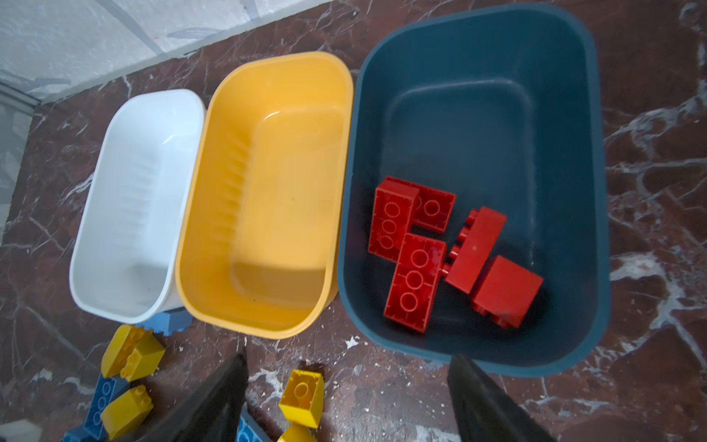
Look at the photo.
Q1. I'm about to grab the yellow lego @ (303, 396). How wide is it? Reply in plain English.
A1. To grasp the yellow lego @ (303, 396), the gripper must open about 3.8 cm.

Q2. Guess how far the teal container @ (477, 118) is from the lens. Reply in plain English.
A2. Looking through the camera, the teal container @ (477, 118) is about 23.9 cm away.

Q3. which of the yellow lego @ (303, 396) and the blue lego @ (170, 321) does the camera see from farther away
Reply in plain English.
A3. Between the blue lego @ (170, 321) and the yellow lego @ (303, 396), the one that lies farther from the camera is the blue lego.

